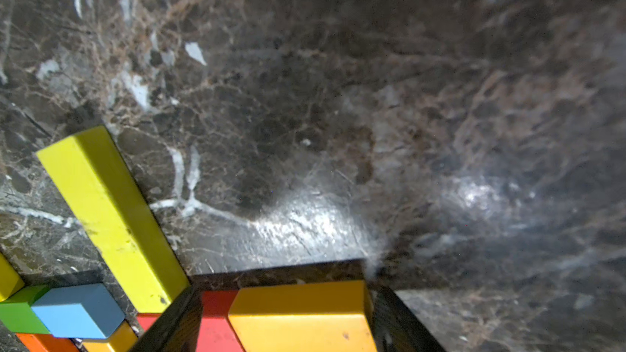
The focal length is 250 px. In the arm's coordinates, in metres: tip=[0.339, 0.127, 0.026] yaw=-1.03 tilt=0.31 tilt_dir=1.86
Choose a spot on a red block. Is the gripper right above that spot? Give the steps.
Red block: pixel (217, 346)
Going straight down, the gripper lands at: (296, 268)
Offset right in the picture ~ -0.033 m
Offset up in the picture ~ -0.044 m
Picture right, in the arm's axes = (cos(yaw), sin(yaw)) = (cos(-1.03), sin(-1.03)) = (0.515, -0.857)
Picture up, in the arm's axes = (-sin(yaw), cos(yaw)) = (0.857, 0.515)
Move = offset right * picture right + offset up * picture up = -0.033 * (0.515, -0.857) + (-0.044) * (0.857, 0.515) = (-0.055, 0.006) m
New position = tip + move = (0.339, 0.127) + (-0.055, 0.006) = (0.284, 0.133) m
Distance to move = sqrt((-0.055)**2 + 0.006**2) = 0.055 m
Lined up (within 0.02 m)? 0.055 >= 0.02, so no
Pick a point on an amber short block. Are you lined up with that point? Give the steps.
Amber short block: pixel (297, 324)
Going straight down, the gripper lands at: (296, 268)
Offset right in the picture ~ 0.005 m
Offset up in the picture ~ -0.013 m
Picture right, in the arm's axes = (cos(yaw), sin(yaw)) = (cos(-1.03), sin(-1.03)) = (0.515, -0.857)
Picture up, in the arm's axes = (-sin(yaw), cos(yaw)) = (0.857, 0.515)
Move = offset right * picture right + offset up * picture up = 0.005 * (0.515, -0.857) + (-0.013) * (0.857, 0.515) = (-0.009, -0.011) m
New position = tip + move = (0.339, 0.127) + (-0.009, -0.011) = (0.330, 0.116) m
Distance to move = sqrt((-0.009)**2 + (-0.011)**2) = 0.014 m
Lined up (within 0.02 m)? 0.014 < 0.02, so yes
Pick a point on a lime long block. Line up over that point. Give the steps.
Lime long block: pixel (83, 162)
Going straight down, the gripper lands at: (296, 268)
Offset right in the picture ~ -0.083 m
Offset up in the picture ~ 0.041 m
Picture right, in the arm's axes = (cos(yaw), sin(yaw)) = (cos(-1.03), sin(-1.03)) = (0.515, -0.857)
Picture up, in the arm's axes = (-sin(yaw), cos(yaw)) = (0.857, 0.515)
Move = offset right * picture right + offset up * picture up = -0.083 * (0.515, -0.857) + 0.041 * (0.857, 0.515) = (-0.008, 0.092) m
New position = tip + move = (0.339, 0.127) + (-0.008, 0.092) = (0.331, 0.219) m
Distance to move = sqrt((-0.008)**2 + 0.092**2) = 0.092 m
Lined up before the move (within 0.02 m)? 0.092 >= 0.02, so no
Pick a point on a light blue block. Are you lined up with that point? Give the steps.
Light blue block: pixel (78, 311)
Going straight down, the gripper lands at: (296, 268)
Offset right in the picture ~ -0.132 m
Offset up in the picture ~ -0.060 m
Picture right, in the arm's axes = (cos(yaw), sin(yaw)) = (cos(-1.03), sin(-1.03)) = (0.515, -0.857)
Picture up, in the arm's axes = (-sin(yaw), cos(yaw)) = (0.857, 0.515)
Move = offset right * picture right + offset up * picture up = -0.132 * (0.515, -0.857) + (-0.060) * (0.857, 0.515) = (-0.119, 0.082) m
New position = tip + move = (0.339, 0.127) + (-0.119, 0.082) = (0.220, 0.209) m
Distance to move = sqrt((-0.119)**2 + 0.082**2) = 0.145 m
Lined up (within 0.02 m)? 0.145 >= 0.02, so no
